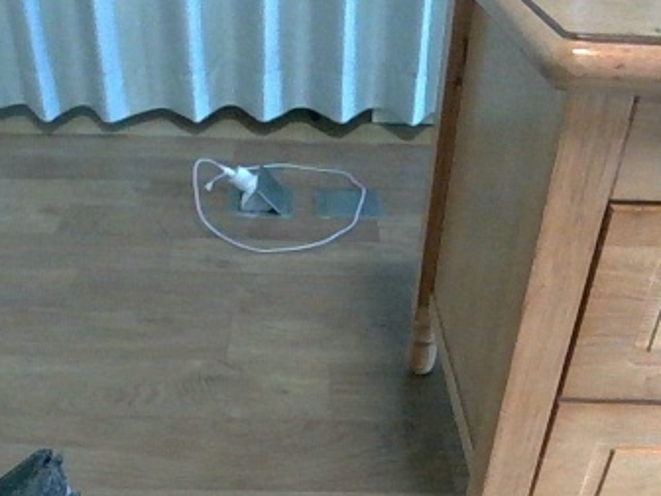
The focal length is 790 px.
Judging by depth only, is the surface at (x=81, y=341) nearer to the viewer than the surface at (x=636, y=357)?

No

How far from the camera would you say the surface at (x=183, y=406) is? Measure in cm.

~93.7 centimeters

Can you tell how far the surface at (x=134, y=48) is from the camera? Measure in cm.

~164.8 centimeters

